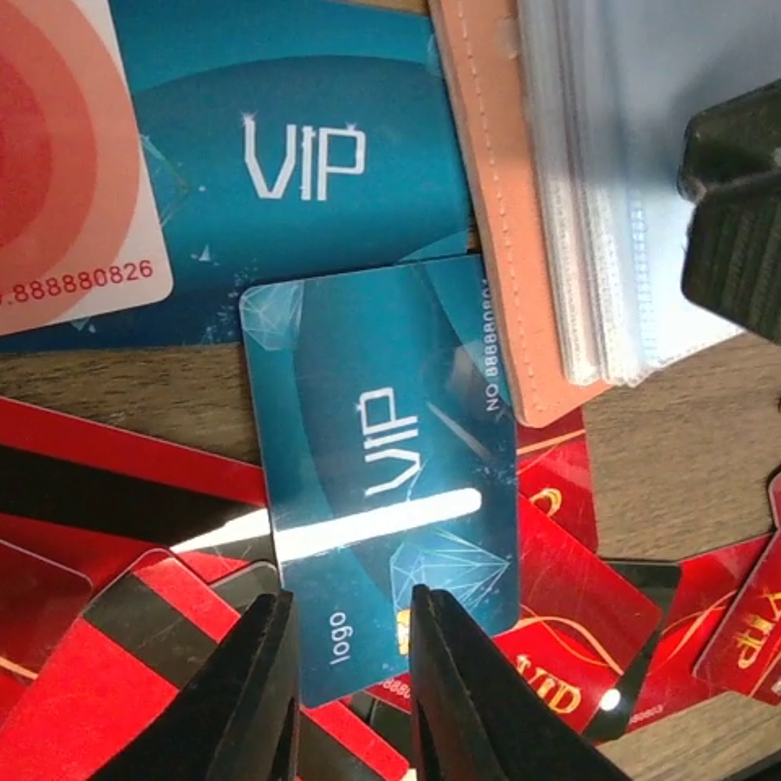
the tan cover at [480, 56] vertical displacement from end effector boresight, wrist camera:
8cm up
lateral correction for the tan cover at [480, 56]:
right
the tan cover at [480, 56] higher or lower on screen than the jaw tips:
higher
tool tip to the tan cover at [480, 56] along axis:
5cm
